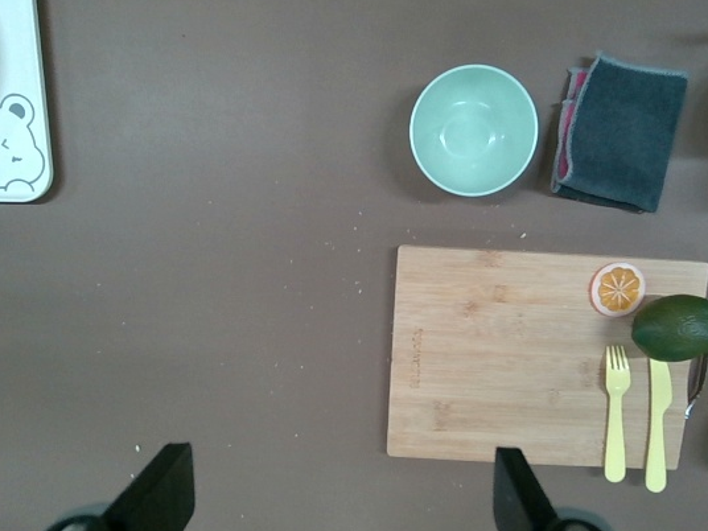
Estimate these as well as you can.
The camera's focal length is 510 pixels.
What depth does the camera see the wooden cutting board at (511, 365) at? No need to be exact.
Approximately 54 cm.

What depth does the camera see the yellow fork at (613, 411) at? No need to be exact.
Approximately 54 cm.

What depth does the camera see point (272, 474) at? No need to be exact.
Approximately 60 cm.

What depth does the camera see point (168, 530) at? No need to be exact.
Approximately 13 cm.

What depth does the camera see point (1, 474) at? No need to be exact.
Approximately 62 cm.

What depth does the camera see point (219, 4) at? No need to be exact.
Approximately 52 cm.

